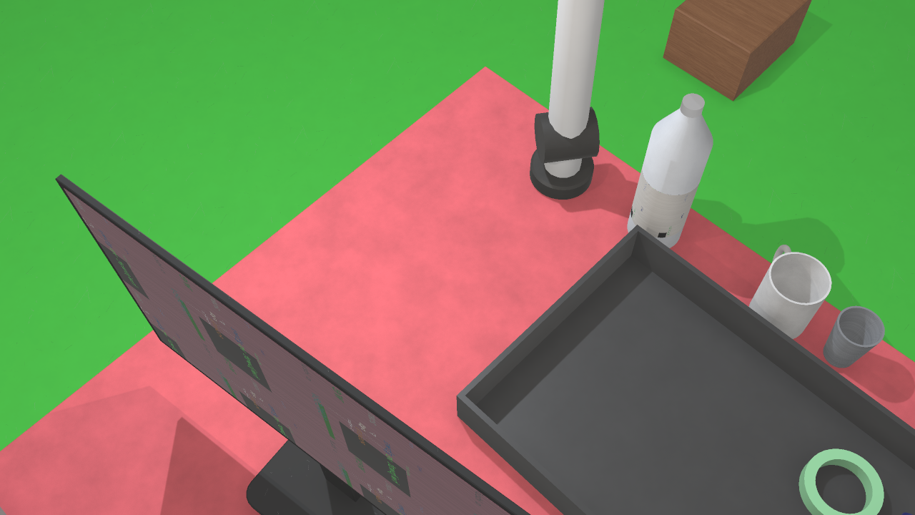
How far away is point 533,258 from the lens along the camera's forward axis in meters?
1.465

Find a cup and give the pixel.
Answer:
(857, 331)

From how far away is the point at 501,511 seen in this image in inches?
30.05

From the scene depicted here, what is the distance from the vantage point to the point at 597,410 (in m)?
1.322

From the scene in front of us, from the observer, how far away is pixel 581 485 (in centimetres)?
126.4

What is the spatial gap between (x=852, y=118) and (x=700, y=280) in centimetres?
165.0

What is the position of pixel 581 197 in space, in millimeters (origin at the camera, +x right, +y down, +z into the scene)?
(209, -101, 1527)

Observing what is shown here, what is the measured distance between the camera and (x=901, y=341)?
2.325 meters

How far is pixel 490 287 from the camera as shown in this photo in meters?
1.437

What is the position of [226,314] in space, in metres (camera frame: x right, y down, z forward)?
(-0.226, 0.055, 0.882)

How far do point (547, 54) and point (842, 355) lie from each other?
1.761 metres

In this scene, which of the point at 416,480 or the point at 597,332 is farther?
the point at 597,332

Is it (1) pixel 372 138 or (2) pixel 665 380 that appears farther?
(1) pixel 372 138

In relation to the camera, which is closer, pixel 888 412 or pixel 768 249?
pixel 888 412

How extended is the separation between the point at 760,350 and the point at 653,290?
0.601 feet

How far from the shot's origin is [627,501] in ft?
4.105

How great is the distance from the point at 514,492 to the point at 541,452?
7.0cm

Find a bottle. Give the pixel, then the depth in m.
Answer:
(672,172), 1.293 m

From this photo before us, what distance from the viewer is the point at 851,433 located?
129.9 centimetres
